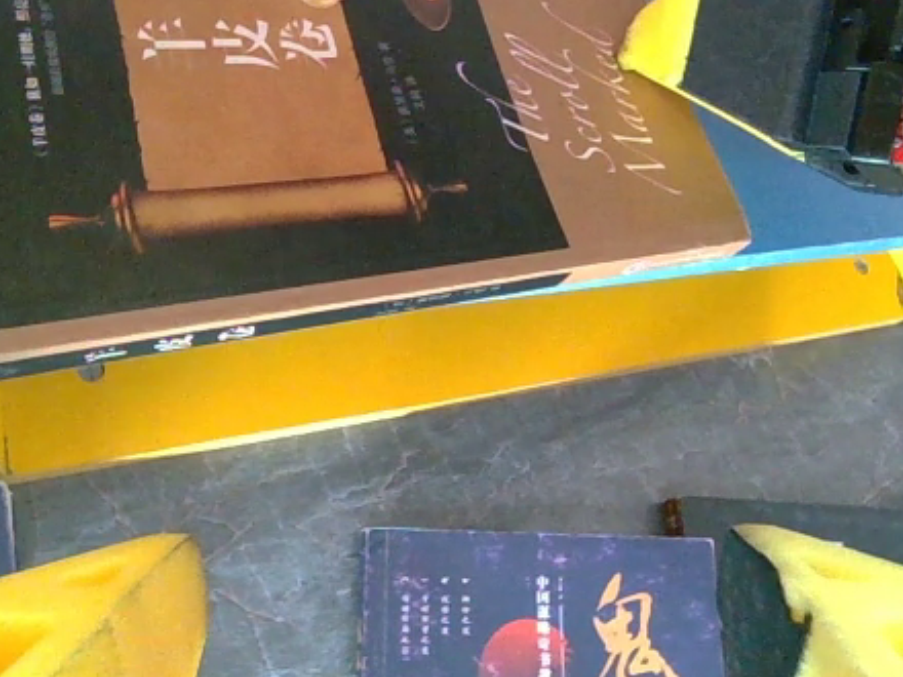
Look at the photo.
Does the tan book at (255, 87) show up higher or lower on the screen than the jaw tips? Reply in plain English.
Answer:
In the picture, the tan book at (255, 87) appears higher than the jaw tips.
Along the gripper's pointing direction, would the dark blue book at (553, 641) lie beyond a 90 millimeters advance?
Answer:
Yes
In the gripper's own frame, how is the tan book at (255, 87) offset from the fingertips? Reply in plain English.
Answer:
Shift 51 millimeters left, 26 millimeters up and 130 millimeters forward.
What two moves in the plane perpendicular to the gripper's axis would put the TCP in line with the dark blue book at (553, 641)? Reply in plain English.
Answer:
Approximately 37 millimeters right and 197 millimeters down.
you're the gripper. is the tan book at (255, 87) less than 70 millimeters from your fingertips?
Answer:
No
